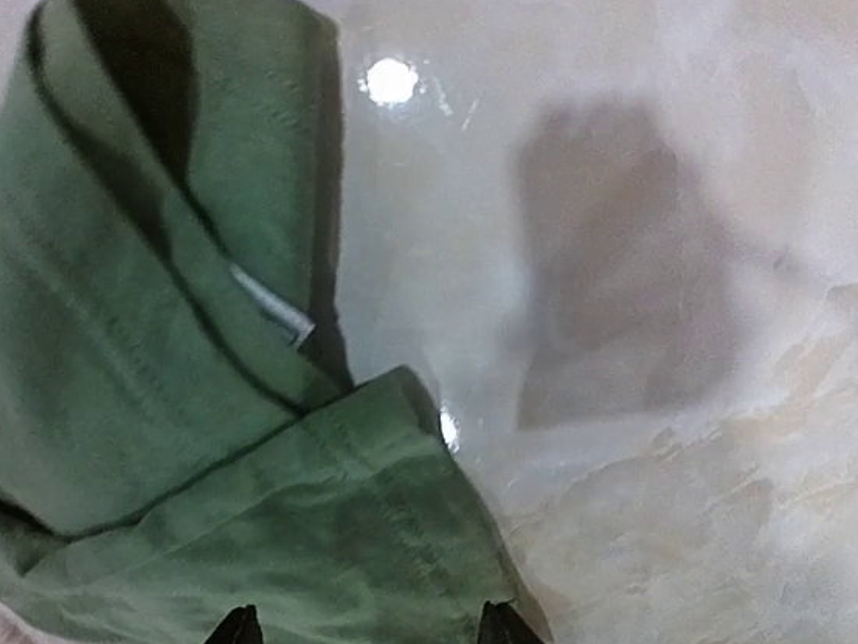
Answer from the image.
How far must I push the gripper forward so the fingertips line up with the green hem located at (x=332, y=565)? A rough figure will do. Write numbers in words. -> Four centimetres.
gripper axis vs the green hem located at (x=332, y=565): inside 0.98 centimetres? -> No.
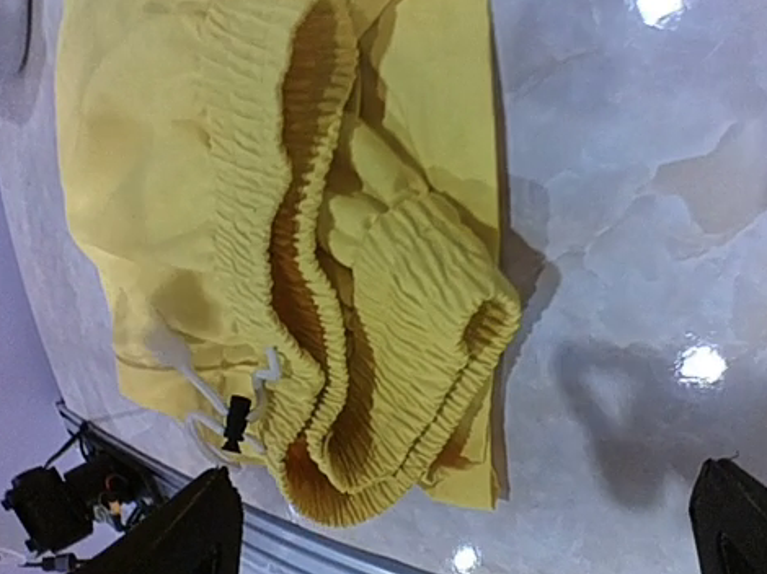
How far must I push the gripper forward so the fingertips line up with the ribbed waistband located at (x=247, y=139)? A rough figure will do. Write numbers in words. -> Eleven centimetres.
